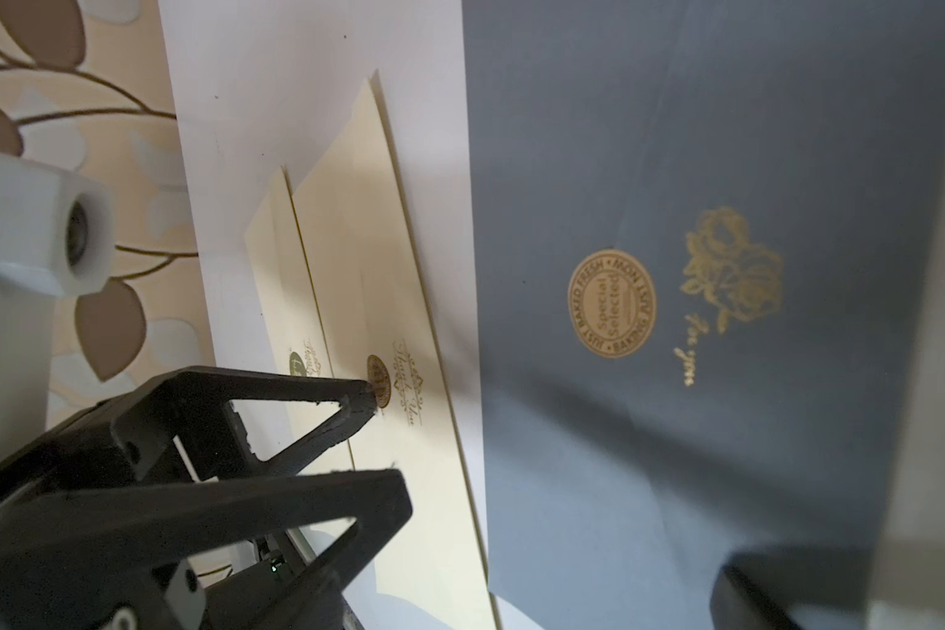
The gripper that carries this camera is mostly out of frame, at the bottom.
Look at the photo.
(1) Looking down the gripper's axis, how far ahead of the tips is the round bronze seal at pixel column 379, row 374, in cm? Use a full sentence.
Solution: Along where the gripper points, the separation between its tips and the round bronze seal at pixel column 379, row 374 is 11.7 cm.
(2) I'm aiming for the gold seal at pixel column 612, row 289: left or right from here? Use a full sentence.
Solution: The lateral correction needed for the gold seal at pixel column 612, row 289 is to the right.
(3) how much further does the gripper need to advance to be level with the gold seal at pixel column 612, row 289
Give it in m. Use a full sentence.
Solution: The remaining forward travel before the fingers are even with the gold seal at pixel column 612, row 289 is 0.039 m.
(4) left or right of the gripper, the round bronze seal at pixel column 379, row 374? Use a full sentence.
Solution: To grasp the round bronze seal at pixel column 379, row 374, the jaws have to slide left.
